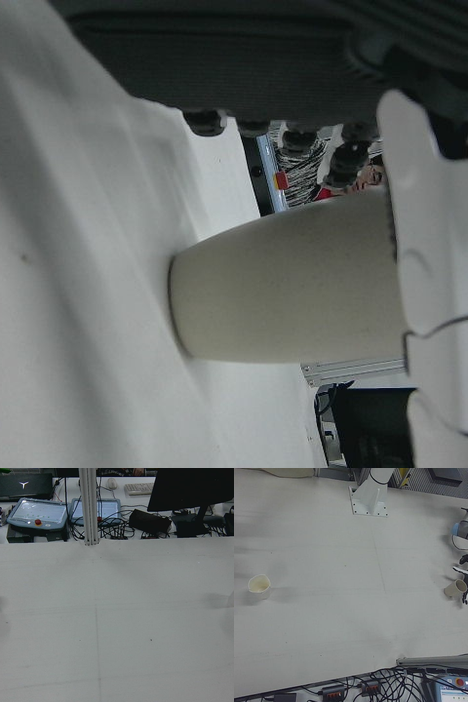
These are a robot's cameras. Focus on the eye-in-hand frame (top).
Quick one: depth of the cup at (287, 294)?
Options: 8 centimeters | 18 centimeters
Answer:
18 centimeters
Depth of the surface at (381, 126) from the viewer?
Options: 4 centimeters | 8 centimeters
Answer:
8 centimeters
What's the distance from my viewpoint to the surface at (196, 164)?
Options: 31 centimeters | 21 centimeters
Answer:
31 centimeters
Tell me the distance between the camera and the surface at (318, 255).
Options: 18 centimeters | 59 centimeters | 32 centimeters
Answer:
18 centimeters
